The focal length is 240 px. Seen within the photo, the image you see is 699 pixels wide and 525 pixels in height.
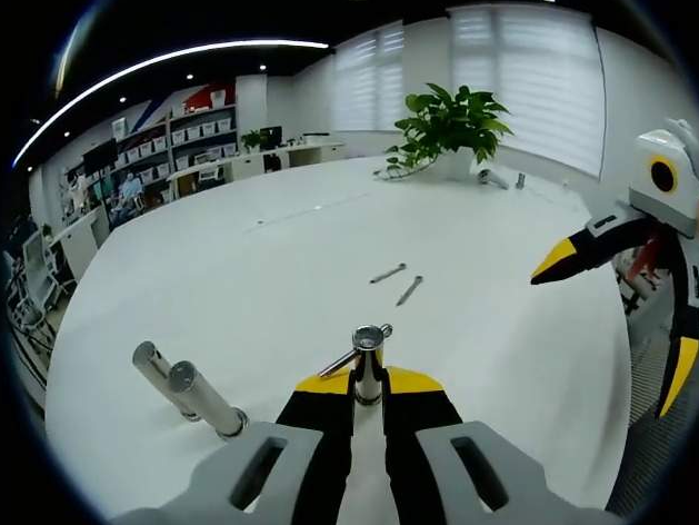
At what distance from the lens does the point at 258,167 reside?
8.127 feet

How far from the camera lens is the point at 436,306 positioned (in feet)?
0.696

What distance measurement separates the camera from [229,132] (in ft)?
12.411

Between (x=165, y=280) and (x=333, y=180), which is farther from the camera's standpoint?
(x=333, y=180)

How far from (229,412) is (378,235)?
298mm

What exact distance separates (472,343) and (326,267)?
0.590 feet

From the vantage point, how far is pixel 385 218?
1.334 ft

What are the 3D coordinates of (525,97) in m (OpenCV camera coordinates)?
(1.621, -1.597, 1.337)

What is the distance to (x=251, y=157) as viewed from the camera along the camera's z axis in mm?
2380

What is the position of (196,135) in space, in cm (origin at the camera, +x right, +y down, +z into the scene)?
(-300.0, -244.1, 333.7)

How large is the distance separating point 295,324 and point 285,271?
88 millimetres

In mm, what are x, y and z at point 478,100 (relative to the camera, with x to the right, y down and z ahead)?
(417, -547, 561)

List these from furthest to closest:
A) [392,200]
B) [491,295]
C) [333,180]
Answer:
[333,180] → [392,200] → [491,295]

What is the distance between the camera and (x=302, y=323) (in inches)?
7.91

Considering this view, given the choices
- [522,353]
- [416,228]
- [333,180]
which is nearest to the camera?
[522,353]

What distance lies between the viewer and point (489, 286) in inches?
9.20

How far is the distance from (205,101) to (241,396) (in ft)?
17.620

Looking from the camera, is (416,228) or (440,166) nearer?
(416,228)

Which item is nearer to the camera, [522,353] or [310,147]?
[522,353]

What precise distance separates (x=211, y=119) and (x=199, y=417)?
5.137 m

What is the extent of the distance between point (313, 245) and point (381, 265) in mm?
104

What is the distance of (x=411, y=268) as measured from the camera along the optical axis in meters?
0.271

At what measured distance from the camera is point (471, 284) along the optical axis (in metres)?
0.239
